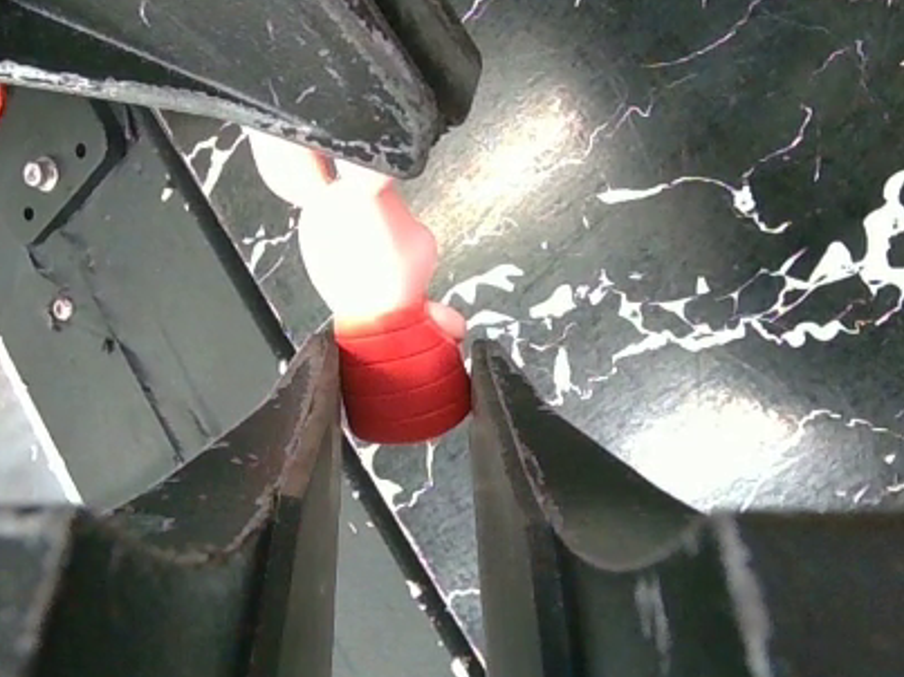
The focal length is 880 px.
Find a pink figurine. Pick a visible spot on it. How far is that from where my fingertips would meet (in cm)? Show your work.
Where the fingertips would meet: at (408, 355), depth ~ 14.9 cm
Pink figurine: at (369, 252), depth ~ 13.2 cm
Ahead = object depth - fingertip depth = 13.2 - 14.9 = -1.7 cm
Right of the fingertips ~ -0.6 cm
Down from the fingertips ~ -1.8 cm
Total distance = sqrt(ahead**2 + right**2 + down**2) = sqrt((-1.7)**2 + (-0.6)**2 + (-1.8)**2) = 2.5 cm
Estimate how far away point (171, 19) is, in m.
0.109
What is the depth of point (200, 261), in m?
0.320
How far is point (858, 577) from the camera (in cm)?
3.3
